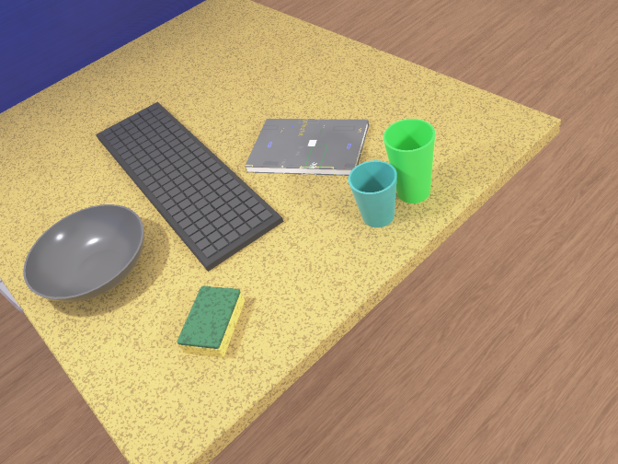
Is the sponge located at (x=211, y=321) nearer to the point the photo was taken from than the book located at (x=308, y=146)?

Yes.

Is the point at (x=290, y=79) nearer to the point the photo was taken from than the cup located at (x=374, y=180)?

No.

Is the bowl located at (x=85, y=253) nearer to the point the photo was taken from than the point at (x=516, y=226)?

Yes.

Is the point at (x=76, y=275) nearer to the point the photo was taken from than the point at (x=282, y=80)?

Yes.

